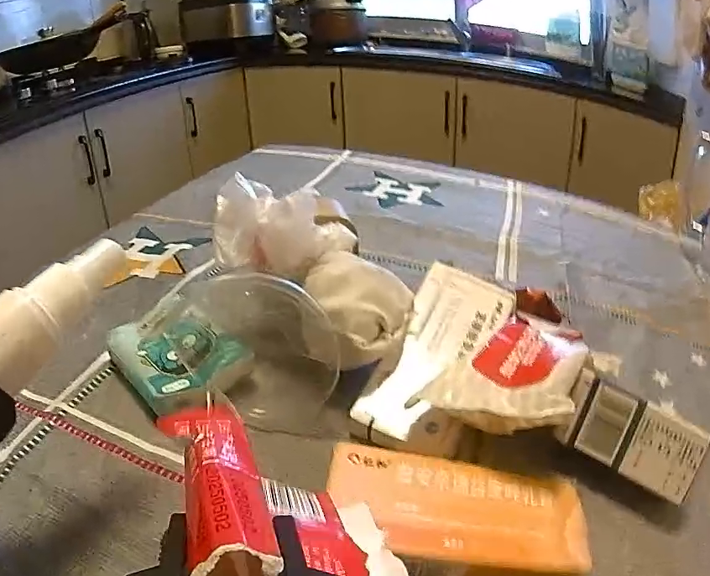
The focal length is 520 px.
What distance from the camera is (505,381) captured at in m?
0.221

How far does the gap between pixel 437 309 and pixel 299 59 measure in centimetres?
156.6

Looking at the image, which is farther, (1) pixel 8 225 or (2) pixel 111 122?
(2) pixel 111 122

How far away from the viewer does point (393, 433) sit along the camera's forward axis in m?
0.223

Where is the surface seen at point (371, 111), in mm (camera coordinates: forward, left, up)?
(1615, -76, 573)

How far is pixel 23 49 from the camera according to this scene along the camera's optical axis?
1090 millimetres

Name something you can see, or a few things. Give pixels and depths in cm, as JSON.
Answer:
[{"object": "torn red paper carton", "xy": [236, 530], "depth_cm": 8.7}]

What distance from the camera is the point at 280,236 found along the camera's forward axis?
251 millimetres

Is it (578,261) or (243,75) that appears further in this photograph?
(243,75)

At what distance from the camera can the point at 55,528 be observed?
0.169 m

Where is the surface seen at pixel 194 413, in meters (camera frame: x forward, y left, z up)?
(0.134, 0.044, -0.034)

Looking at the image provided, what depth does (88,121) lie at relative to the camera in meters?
1.073

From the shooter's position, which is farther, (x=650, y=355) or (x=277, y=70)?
(x=277, y=70)

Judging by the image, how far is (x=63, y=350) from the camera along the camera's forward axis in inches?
10.90

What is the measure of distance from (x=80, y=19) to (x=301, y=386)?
1921 millimetres

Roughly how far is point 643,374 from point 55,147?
3.791 ft

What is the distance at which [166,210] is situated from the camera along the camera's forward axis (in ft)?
1.568

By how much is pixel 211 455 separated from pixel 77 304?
8.0cm
